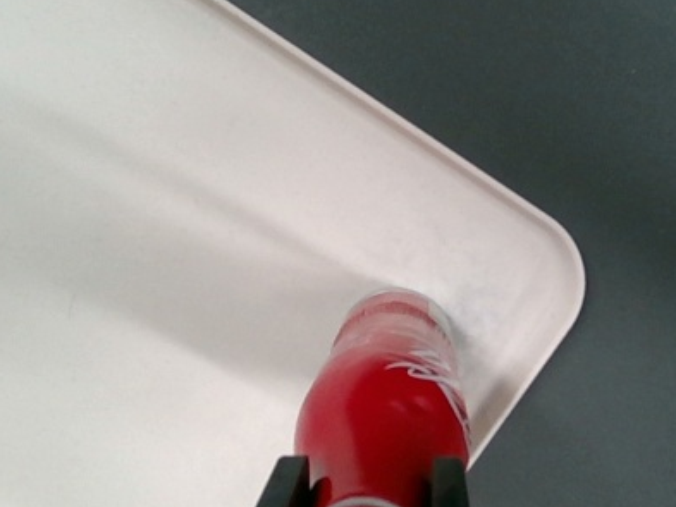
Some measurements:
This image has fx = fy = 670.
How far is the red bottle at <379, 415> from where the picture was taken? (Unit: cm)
16.5 cm.

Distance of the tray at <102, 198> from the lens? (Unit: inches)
12.0 in.

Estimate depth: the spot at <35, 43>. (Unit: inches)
11.7 in.

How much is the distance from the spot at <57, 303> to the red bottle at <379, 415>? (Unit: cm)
20.1 cm.

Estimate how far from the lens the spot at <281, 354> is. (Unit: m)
0.305 m.

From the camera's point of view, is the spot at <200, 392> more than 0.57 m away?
No.

